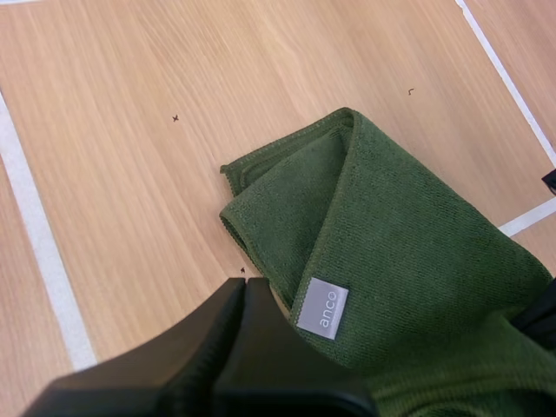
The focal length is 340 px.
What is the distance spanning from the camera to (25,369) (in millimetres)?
187

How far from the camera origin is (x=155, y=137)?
0.790 ft

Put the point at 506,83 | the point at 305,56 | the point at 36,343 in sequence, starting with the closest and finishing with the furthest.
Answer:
1. the point at 36,343
2. the point at 305,56
3. the point at 506,83

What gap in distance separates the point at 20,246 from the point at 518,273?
1.104 ft

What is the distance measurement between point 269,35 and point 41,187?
0.21m

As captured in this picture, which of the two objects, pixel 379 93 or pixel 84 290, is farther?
pixel 379 93

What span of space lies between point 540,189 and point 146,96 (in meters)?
0.37

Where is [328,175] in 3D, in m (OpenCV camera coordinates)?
(0.034, -0.023, 0.254)

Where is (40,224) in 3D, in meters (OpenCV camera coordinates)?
(-0.151, 0.011, 0.207)

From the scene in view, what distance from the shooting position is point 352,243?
0.741 ft

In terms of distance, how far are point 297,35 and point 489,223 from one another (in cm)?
22.4

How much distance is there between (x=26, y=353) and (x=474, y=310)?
11.25 inches

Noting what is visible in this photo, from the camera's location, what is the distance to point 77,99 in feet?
0.77

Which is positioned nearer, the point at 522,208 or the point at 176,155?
the point at 176,155

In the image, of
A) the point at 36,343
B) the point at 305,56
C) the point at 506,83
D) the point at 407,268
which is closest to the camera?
the point at 36,343

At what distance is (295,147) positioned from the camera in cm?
26.3

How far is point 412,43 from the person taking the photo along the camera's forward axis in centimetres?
33.5

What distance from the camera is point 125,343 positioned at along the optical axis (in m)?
0.20

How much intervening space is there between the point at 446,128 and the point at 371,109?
7.8 centimetres

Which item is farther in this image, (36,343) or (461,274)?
(461,274)

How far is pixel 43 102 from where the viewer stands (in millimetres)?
226

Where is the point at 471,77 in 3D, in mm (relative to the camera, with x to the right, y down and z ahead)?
(193, -132, 344)

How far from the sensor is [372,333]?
0.22m
